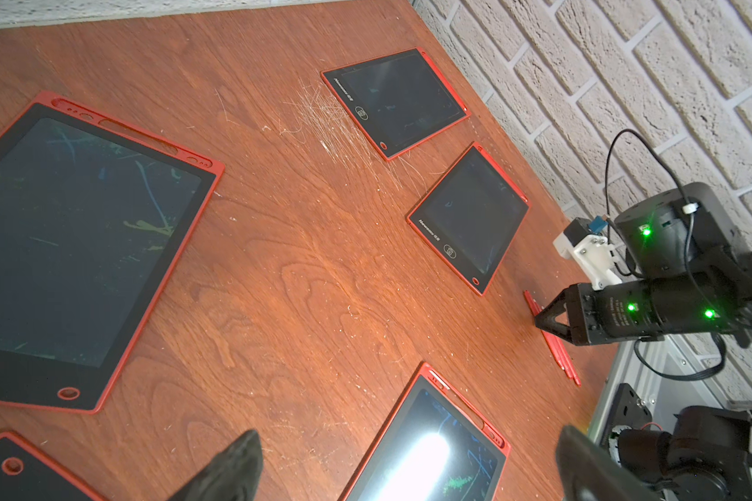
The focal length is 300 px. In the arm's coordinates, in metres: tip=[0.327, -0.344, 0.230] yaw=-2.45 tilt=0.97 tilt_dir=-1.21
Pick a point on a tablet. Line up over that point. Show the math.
Tablet: at (98, 192)
Spot straight below the gripper: (311, 420)
Error right in the picture ≈ -0.197 m
Error up in the picture ≈ 0.166 m
Picture right, in the arm's axes = (cos(yaw), sin(yaw)) = (cos(-2.45), sin(-2.45)) = (-0.770, -0.638)
Picture up, in the arm's axes = (-sin(yaw), cos(yaw)) = (0.638, -0.770)
Move = error right × picture right + error up × picture up = -0.197 × (-0.770, -0.638) + 0.166 × (0.638, -0.770) = (0.258, -0.002) m
Goal = tip + move = (0.327, -0.344) + (0.258, -0.002) = (0.585, -0.346) m
Distance to move = √(0.258² + (-0.002)²) = 0.258 m
Already lined up (within 0.02 m)? 0.258 ≥ 0.02, so no
